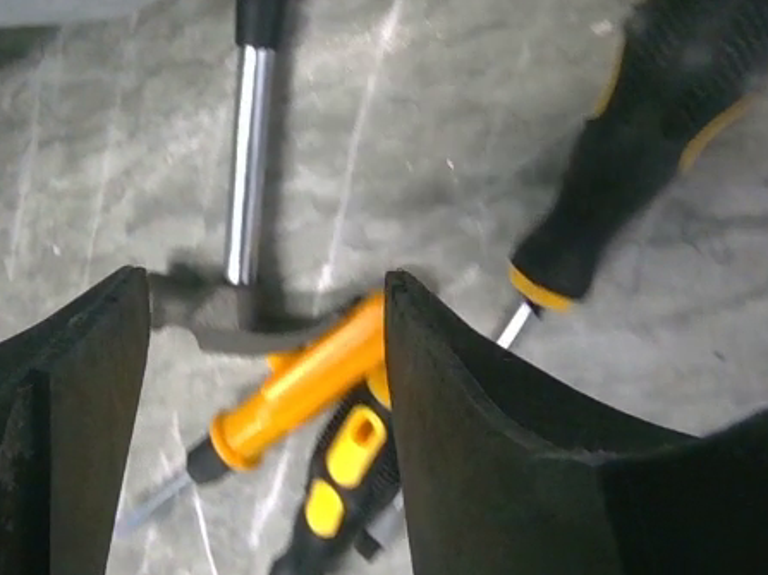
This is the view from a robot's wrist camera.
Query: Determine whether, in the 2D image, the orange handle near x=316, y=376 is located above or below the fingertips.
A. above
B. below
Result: B
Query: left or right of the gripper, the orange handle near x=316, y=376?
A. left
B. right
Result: B
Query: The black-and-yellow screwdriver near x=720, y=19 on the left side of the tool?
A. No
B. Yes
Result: A
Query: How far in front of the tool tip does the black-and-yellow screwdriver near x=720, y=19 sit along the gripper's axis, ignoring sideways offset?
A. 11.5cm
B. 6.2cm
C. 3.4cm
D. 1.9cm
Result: C
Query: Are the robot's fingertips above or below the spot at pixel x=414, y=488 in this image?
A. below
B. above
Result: B
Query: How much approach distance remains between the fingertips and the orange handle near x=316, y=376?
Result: 1.0cm
